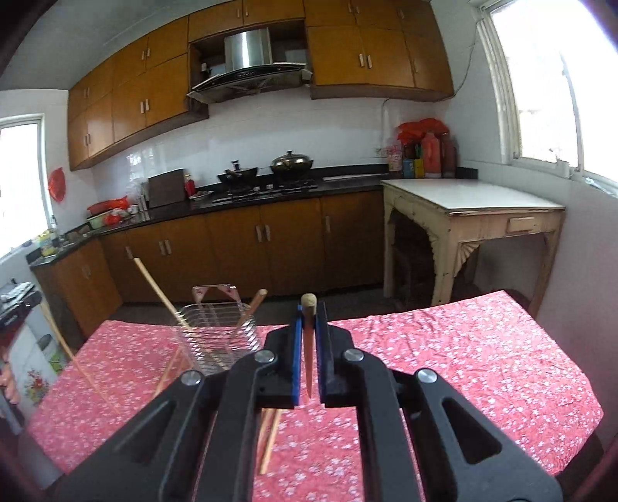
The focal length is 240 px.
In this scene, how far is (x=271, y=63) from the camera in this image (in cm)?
128.6

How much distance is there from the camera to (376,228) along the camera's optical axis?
1.490 metres

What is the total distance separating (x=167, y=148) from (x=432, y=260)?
7.374ft

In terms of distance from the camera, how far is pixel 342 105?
1679 mm

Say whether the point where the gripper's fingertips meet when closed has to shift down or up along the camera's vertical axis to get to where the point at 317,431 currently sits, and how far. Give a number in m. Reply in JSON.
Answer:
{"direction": "down", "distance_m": 0.226}

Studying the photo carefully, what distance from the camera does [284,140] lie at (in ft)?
5.852

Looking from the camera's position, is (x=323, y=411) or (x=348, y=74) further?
(x=348, y=74)

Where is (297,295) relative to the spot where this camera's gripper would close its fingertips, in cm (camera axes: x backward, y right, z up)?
(-156.1, -8.0, -27.9)

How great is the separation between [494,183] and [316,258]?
4.400 feet

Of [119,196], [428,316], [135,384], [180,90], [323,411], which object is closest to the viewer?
[323,411]

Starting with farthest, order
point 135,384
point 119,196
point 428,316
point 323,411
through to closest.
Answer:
point 119,196, point 428,316, point 135,384, point 323,411

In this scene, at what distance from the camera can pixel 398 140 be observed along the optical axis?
173.8 cm

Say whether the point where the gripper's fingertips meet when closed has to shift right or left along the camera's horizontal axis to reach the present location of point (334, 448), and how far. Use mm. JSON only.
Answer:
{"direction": "right", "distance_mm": 35}

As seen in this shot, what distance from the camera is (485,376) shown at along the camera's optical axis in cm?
29.2

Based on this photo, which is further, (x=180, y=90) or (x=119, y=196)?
(x=119, y=196)

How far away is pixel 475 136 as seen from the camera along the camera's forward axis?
4.071ft

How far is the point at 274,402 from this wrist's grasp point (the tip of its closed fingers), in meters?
0.067

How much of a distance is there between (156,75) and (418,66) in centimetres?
199.5

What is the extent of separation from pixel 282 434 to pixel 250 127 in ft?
6.557

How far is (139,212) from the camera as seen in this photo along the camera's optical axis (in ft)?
5.877

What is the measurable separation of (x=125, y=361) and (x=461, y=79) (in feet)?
7.645

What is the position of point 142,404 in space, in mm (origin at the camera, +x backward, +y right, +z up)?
(-296, -314, -290)

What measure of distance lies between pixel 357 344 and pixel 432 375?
0.405 m

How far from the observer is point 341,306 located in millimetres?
1549

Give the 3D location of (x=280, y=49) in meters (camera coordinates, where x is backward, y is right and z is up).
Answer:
(-1.454, -0.237, 1.719)

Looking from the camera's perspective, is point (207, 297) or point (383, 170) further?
point (383, 170)

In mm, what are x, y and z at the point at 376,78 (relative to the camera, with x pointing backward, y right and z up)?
(-1275, 474, 1208)
